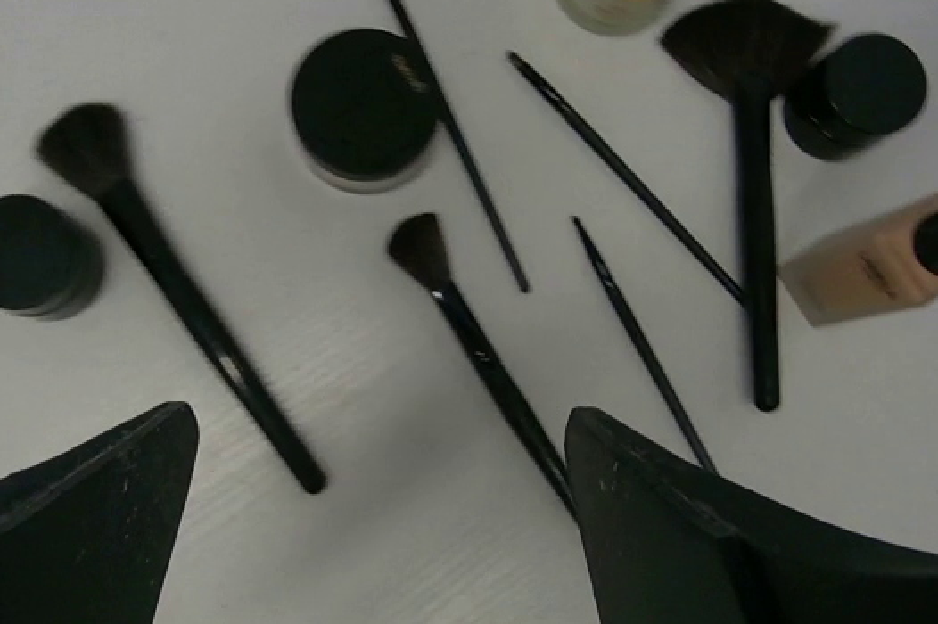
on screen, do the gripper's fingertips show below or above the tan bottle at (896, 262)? In the picture, the gripper's fingertips are below the tan bottle at (896, 262).
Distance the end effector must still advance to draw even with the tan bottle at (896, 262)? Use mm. About 95 mm along the axis.
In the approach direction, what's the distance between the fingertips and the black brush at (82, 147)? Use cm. Still 16.2 cm.
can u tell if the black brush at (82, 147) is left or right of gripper Pretty sure it's left.
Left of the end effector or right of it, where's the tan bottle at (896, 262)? Right, no doubt.
